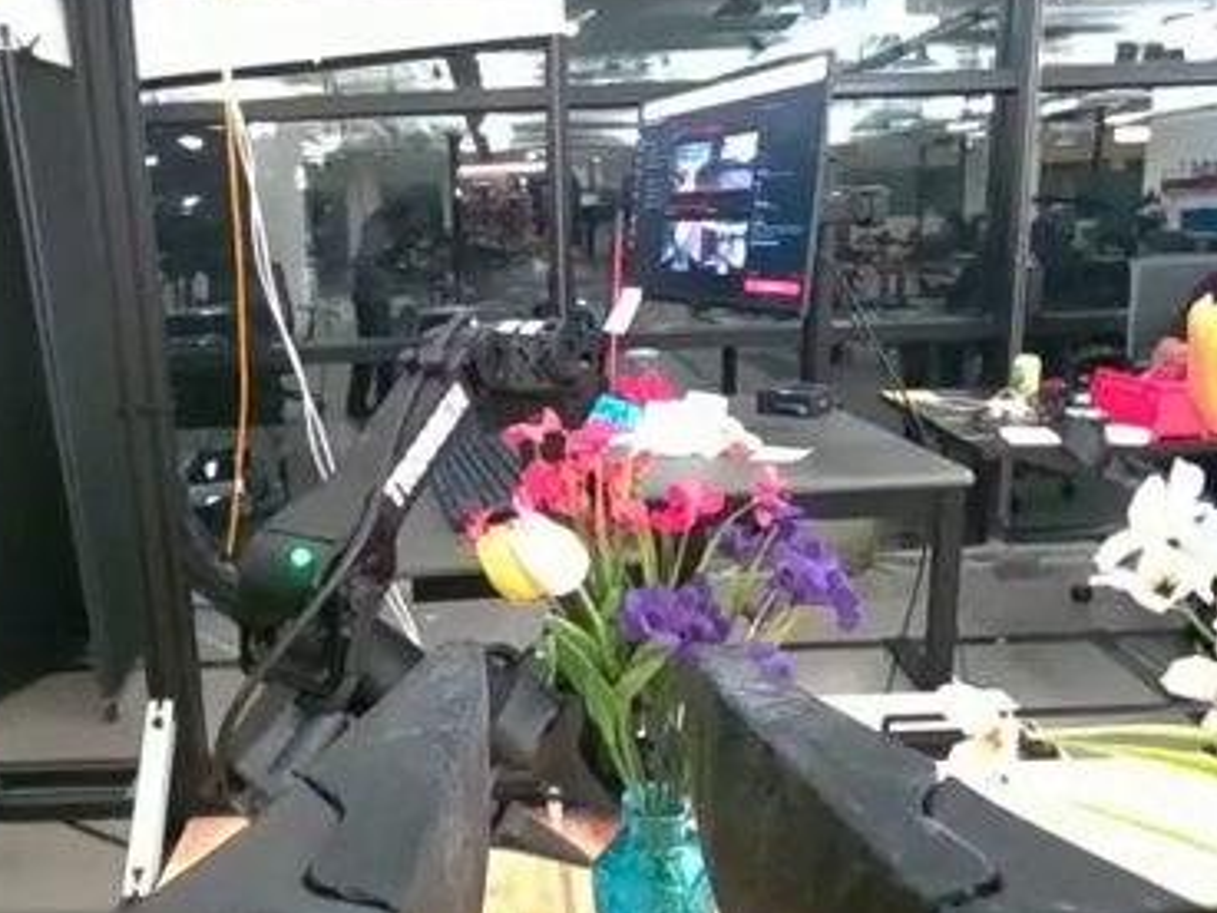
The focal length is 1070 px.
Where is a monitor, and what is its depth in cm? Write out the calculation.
Position in the image: (732, 133)
Endpoints: (716, 301), (739, 78)
Apparent span = sqrt((739 - 716)^2 + (301 - 78)^2) = 224 px
True span ≈ 29.1 cm
Depth = focal length * true span / apparent span = 1070 * 29.1 / 224 = 139.0 cm
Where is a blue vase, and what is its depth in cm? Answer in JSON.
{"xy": [653, 865], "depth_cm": 65.6}
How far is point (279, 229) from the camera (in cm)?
350.4
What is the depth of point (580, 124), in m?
3.443
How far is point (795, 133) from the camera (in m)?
1.282
